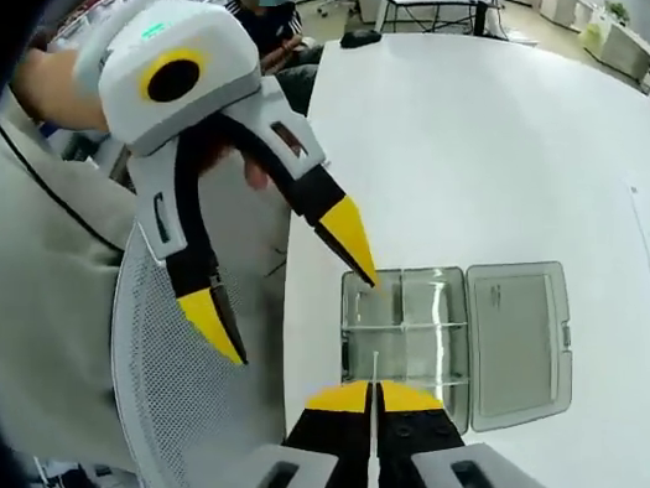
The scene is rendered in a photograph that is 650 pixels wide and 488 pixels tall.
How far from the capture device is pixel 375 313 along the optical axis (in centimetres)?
27.0

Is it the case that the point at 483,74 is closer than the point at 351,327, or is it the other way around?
the point at 351,327

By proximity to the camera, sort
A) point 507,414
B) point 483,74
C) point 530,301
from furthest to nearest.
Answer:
point 483,74 → point 530,301 → point 507,414

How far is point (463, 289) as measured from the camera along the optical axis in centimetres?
21.9

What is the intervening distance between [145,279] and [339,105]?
0.390m

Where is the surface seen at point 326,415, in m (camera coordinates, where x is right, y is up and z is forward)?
(-0.001, -0.056, 0.072)

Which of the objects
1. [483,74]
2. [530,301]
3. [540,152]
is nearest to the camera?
[530,301]

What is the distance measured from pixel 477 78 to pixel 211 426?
697 millimetres

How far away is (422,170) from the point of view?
321 millimetres

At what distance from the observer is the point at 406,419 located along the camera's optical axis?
6.8cm

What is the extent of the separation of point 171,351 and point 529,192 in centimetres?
47.9

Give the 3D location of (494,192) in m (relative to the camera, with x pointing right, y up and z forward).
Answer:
(0.216, 0.072, 0.282)

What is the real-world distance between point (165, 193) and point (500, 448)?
37.4 centimetres

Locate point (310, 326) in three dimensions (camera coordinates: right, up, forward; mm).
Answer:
(-18, -93, 287)

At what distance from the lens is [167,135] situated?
0.352 feet

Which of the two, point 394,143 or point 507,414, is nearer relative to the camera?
point 507,414

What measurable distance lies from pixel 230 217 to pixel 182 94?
224 millimetres

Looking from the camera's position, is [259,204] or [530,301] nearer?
[530,301]

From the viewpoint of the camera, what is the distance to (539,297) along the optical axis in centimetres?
20.1

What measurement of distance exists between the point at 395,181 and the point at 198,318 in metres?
0.285

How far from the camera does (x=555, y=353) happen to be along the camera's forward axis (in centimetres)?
17.3

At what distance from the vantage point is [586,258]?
213 mm

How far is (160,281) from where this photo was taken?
23.2 cm
